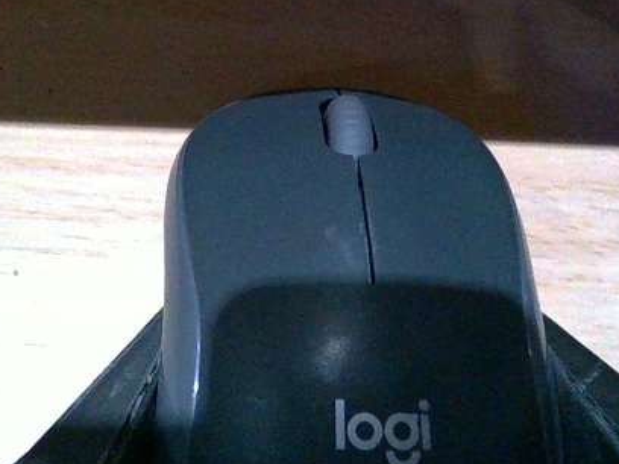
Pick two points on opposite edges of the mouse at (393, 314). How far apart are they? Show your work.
Actual size ~ 5.2 cm
Edge pixels: (165, 316), (541, 314)
Size in pixels = sqrt((541 - 165)**2 + (316 - 314)**2) = 376 px
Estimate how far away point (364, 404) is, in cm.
7.3
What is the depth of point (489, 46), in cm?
13.9
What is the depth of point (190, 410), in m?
0.074
